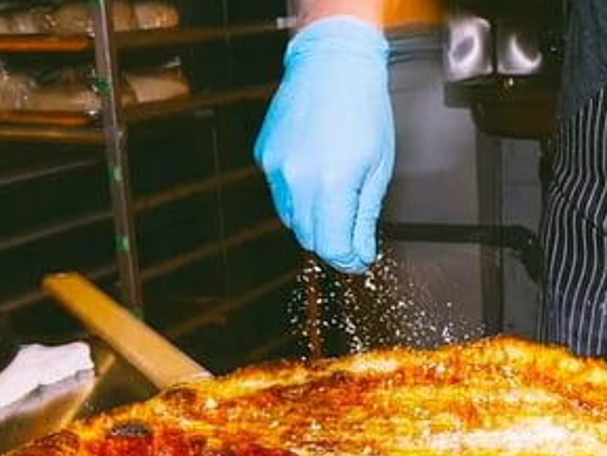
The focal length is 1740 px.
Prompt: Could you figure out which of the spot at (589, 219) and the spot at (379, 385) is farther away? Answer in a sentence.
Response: That would be the spot at (589, 219).

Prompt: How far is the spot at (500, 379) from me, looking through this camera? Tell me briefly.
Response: 1.28m, roughly.

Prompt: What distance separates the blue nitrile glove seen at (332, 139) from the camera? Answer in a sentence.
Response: It's roughly 1.21m from the lens.

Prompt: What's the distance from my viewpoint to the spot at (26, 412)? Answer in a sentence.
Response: Its depth is about 1.36m.

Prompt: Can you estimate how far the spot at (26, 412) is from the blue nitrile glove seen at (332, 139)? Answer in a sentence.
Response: They're about 0.35m apart.

